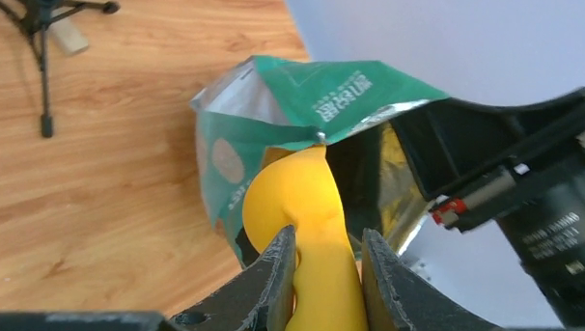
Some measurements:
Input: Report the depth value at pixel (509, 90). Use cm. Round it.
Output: Maybe 62 cm.
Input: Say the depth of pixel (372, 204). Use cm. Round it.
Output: 29 cm or so.
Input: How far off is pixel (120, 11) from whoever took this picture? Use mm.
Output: Roughly 553 mm.
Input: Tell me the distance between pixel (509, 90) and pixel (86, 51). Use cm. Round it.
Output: Just about 58 cm.
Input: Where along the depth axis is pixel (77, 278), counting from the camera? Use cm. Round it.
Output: Its depth is about 41 cm.
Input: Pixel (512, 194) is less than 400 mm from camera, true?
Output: Yes
